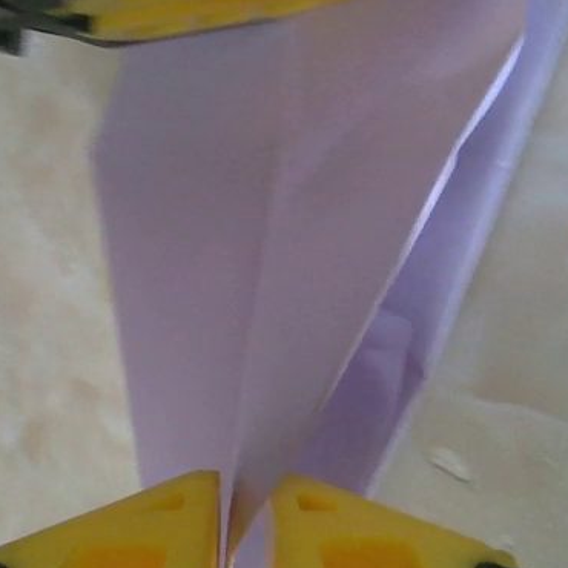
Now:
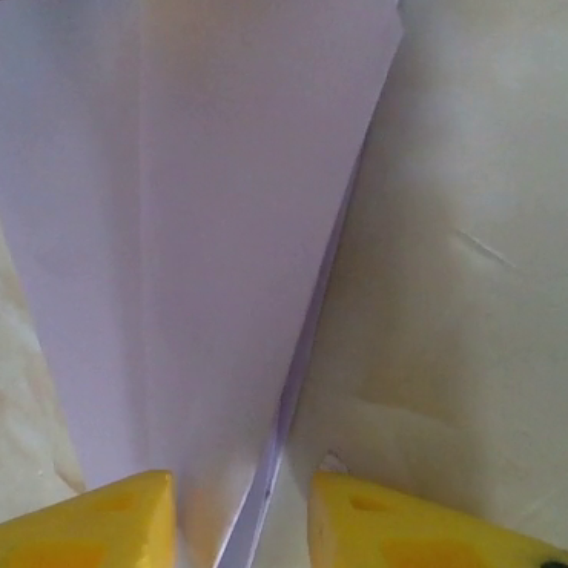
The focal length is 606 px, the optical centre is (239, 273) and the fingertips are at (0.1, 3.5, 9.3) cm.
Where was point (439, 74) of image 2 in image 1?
out of view
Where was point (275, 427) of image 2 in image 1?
[390, 420]
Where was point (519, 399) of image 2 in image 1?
out of view
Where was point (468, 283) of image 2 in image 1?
out of view
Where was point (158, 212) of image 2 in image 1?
[281, 226]
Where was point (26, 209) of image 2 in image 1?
[137, 217]
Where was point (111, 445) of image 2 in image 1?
[187, 442]
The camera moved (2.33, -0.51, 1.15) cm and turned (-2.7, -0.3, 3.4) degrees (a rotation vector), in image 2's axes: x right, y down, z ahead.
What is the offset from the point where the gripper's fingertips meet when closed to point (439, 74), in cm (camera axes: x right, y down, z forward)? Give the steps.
Match in image 1: out of view, so can't triangulate
Depth by eye ≈ 7.9 cm
Right of the camera = (x - centre x) · depth / focal length = (439 - 239) · 7.9 / 606 = 2.6 cm
Down from the camera = (y - centre y) · depth / focal length = (74 - 273) · 7.9 / 606 = -2.6 cm
From the fingertips = (right, down, depth) - fingertips = (2.6, -2.6, 7.9) - (0.1, 3.5, 9.3) = (2.5, -6.1, -1.4) cm
Between the fingers? no
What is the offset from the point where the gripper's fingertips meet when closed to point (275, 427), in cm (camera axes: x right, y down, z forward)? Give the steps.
Match in image 1: (390, 420)
Lens distortion: small
Corrected for the turn = (390, 420) rotated by (2.7, 0.3, -3.4) degrees = (399, 381)
Parallax in x = 399 - 275 = 124 px
Pixels from centre = 399 - 239 = 160 px
Depth = (focal length · move right - pixels from centre · move ahead) / parallax = (606 · 2.33 - 160 · 1.15) / 124 = (1411.98 - 184) / 124 = 1227.98 / 124 = 9.9 cm
Right of the camera = (x - centre x) · depth / focal length = (275 - 239) · 9.9 / 606 = 0.6 cm
Down from the camera = (y - centre y) · depth / focal length = (427 - 273) · 9.9 / 606 = 2.5 cm
From the fingertips = (right, down, depth) - fingertips = (0.6, 2.5, 9.9) - (0.1, 3.5, 9.3) = (0.5, -1.0, 0.6) cm
Between the fingers? maybe
